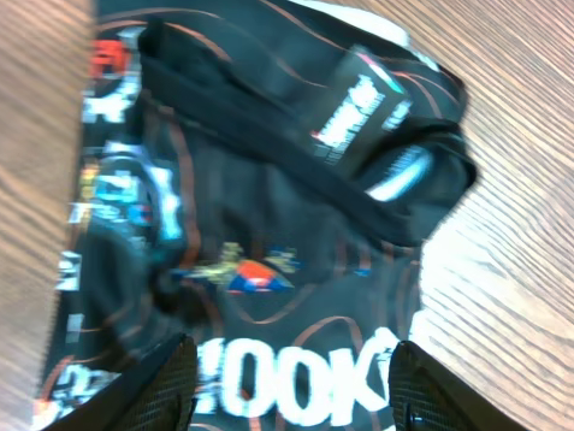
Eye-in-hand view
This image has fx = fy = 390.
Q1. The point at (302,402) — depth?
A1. around 15.6 cm

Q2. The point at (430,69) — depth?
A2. around 18.8 cm

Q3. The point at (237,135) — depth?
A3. around 15.3 cm

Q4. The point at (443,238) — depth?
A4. around 24.3 cm

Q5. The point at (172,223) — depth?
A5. around 15.7 cm

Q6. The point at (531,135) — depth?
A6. around 24.7 cm

